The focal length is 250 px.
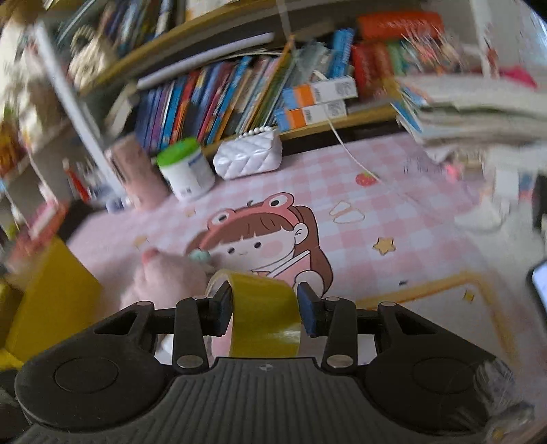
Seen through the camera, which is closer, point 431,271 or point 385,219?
point 431,271

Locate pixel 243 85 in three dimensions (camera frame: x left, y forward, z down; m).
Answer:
(0.044, 0.491, -0.306)

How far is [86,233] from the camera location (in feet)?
1.918

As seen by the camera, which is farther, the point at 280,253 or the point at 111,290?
the point at 111,290

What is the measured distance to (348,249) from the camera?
273 millimetres

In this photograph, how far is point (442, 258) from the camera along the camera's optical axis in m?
0.216

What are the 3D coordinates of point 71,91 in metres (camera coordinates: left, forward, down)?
(0.461, 0.415, -0.326)

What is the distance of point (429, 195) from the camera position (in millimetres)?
287

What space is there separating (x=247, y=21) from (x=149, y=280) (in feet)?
1.774

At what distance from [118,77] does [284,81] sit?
420 mm

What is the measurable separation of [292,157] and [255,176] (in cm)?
8.3

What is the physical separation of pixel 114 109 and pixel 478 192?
747 mm

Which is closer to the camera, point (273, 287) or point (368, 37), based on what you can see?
point (273, 287)

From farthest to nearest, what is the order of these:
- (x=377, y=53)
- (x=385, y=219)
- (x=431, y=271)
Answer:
1. (x=377, y=53)
2. (x=385, y=219)
3. (x=431, y=271)

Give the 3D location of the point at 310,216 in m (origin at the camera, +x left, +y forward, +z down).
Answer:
(-0.062, 0.336, -0.013)

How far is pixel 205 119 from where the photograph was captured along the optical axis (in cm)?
54.9

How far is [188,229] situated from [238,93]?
0.319 meters

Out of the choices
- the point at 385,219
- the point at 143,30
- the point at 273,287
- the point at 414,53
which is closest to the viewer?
the point at 273,287

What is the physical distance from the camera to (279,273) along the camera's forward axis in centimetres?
28.1

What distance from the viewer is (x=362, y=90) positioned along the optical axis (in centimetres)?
45.6

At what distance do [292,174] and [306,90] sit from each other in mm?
176

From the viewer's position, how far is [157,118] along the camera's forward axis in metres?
0.552

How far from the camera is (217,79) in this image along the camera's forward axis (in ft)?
1.595
